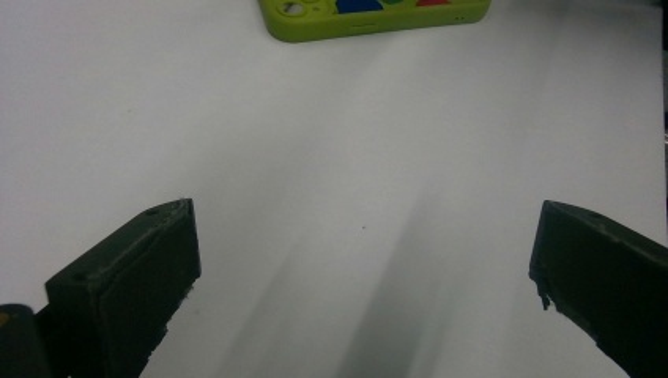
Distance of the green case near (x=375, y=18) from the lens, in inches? About 8.3 in
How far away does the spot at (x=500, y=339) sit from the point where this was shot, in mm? About 136 mm
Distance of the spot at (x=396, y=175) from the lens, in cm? About 16.8 cm
